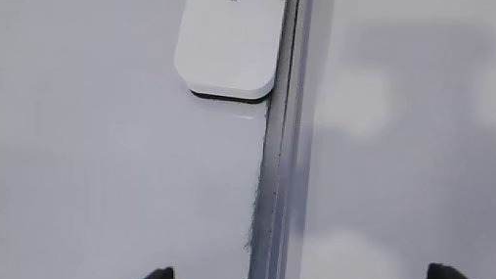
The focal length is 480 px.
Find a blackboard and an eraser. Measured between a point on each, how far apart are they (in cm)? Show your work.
Blackboard: at (274, 205), depth ≈ 28.6 cm
Eraser: at (233, 33), depth ≈ 30.2 cm
Difference in the image plane ≈ 11.1 cm
Depth difference = 30.2 - 28.6 = 1.6 cm
Distance = √(difference in the image plane² + depth difference²) = √(11.1² + 1.6²) = 11.2 cm
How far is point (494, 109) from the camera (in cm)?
32.5
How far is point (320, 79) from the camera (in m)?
0.328
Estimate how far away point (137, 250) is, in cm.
27.4
